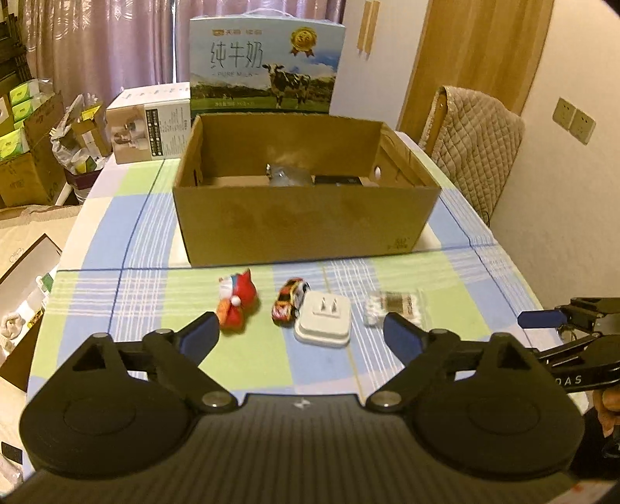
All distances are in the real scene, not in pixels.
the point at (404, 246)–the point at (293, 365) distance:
24.6 cm.
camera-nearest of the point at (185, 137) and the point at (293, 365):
The point at (293, 365).
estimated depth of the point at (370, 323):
34.3 cm.
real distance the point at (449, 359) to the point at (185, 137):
58.8 cm.
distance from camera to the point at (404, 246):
42.7 cm.
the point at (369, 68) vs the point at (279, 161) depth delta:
40.3 cm.
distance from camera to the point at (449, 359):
7.8 cm.
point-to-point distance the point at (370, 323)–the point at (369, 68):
97.6 cm.
